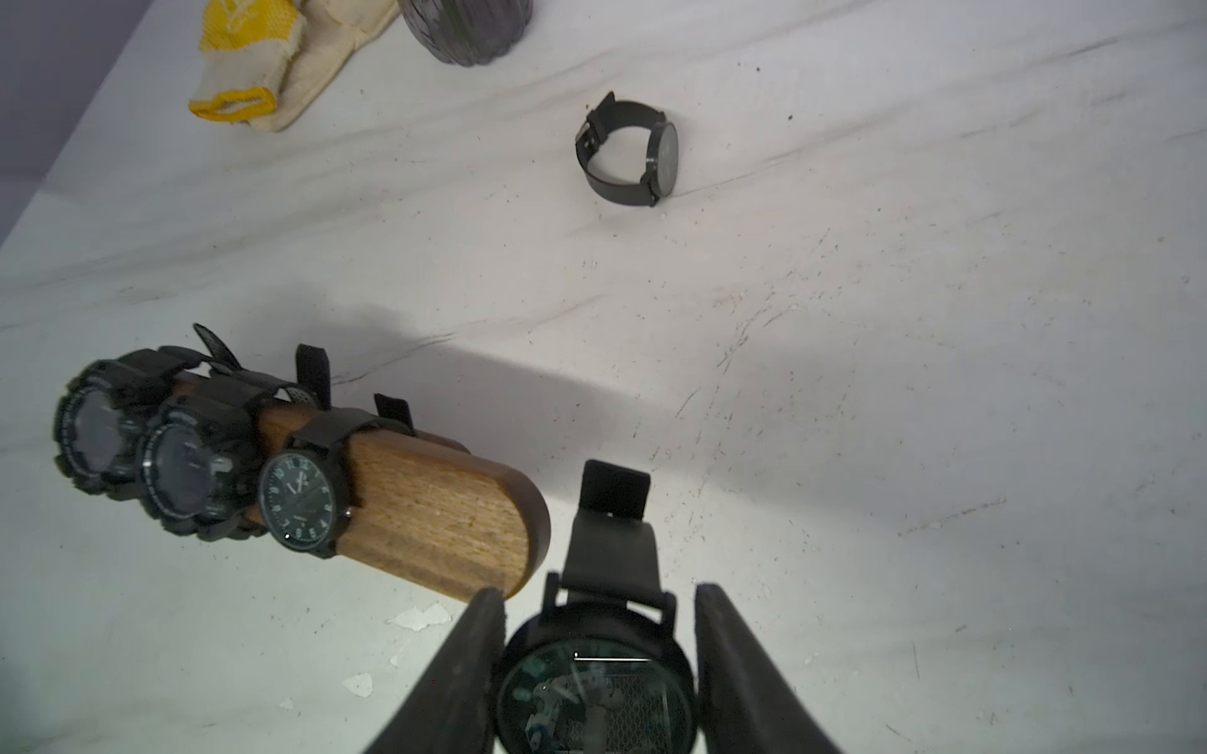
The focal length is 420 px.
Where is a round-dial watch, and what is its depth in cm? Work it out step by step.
Location: (198, 448)
Edges: (146, 431), (260, 466)
Apparent span = √((260 - 146)² + (466 - 431)²) = 119 px
Actual span ≈ 5.1 cm
Depth = focal length × actual span / apparent span = 420 × 5.1 / 119 = 18.0 cm
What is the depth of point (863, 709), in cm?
20.0
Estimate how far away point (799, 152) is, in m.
0.275
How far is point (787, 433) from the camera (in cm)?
23.5
